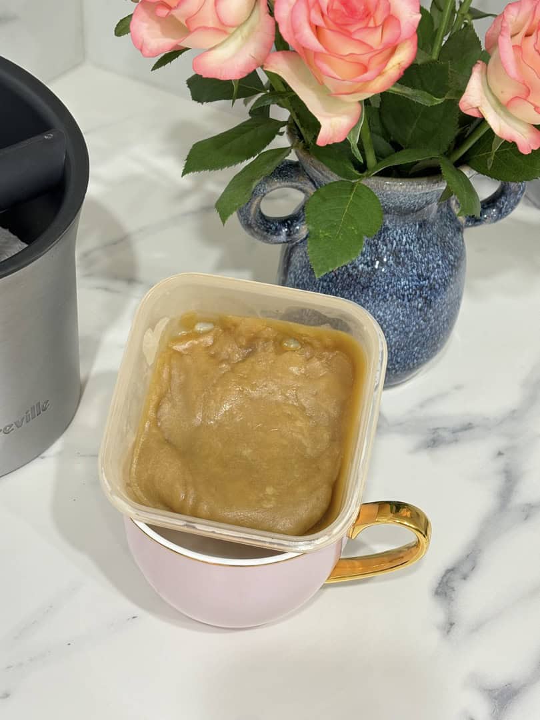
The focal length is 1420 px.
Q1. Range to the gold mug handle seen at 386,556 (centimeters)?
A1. 63.6 cm

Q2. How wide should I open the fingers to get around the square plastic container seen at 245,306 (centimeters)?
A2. 11.4 cm

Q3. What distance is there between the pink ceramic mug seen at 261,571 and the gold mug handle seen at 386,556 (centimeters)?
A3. 8.0 cm

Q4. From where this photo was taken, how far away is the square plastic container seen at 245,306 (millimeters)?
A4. 643 mm

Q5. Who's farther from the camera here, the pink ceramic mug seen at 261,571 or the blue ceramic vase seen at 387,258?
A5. The blue ceramic vase

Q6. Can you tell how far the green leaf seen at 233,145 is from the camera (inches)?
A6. 25.6 in

